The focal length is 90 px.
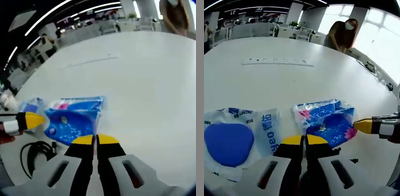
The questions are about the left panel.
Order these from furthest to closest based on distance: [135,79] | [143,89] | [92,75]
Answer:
1. [92,75]
2. [135,79]
3. [143,89]

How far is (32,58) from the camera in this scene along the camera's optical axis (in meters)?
2.876

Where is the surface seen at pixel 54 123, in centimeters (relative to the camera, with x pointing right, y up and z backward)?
(-8.8, -5.3, -15.6)

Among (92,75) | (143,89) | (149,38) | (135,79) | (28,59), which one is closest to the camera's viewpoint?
(143,89)

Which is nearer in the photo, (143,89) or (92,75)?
(143,89)

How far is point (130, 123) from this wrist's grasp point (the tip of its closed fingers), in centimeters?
5.2

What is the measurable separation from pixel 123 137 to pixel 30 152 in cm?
21.2

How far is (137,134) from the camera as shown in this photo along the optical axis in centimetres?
11.7

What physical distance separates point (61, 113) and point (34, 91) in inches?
12.19

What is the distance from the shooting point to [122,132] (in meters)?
0.127

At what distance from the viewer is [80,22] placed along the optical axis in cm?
231.3

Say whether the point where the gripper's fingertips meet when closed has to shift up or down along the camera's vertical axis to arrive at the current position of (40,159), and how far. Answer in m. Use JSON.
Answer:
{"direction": "down", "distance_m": 0.085}

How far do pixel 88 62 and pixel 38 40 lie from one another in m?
4.316

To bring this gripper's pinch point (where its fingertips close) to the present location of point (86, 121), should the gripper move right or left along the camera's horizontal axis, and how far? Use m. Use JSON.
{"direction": "left", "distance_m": 0.022}

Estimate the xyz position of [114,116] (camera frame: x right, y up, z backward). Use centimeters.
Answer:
(3.0, -3.2, -15.1)

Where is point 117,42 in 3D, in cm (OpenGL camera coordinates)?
(12.0, 33.5, -43.3)

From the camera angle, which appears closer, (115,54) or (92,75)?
(92,75)

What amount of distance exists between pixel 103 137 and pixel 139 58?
0.271 m

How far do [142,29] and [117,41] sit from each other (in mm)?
2728

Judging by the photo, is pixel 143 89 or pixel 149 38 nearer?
pixel 143 89

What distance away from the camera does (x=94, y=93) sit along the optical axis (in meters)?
0.203

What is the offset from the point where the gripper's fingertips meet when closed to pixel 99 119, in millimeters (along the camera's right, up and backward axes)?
(0, 13, -27)

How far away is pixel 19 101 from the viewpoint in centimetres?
34.6

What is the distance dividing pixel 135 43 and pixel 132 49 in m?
0.099

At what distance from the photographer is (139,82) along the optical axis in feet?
0.603

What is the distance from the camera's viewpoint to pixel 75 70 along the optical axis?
0.316 meters

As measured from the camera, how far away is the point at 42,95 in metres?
0.280
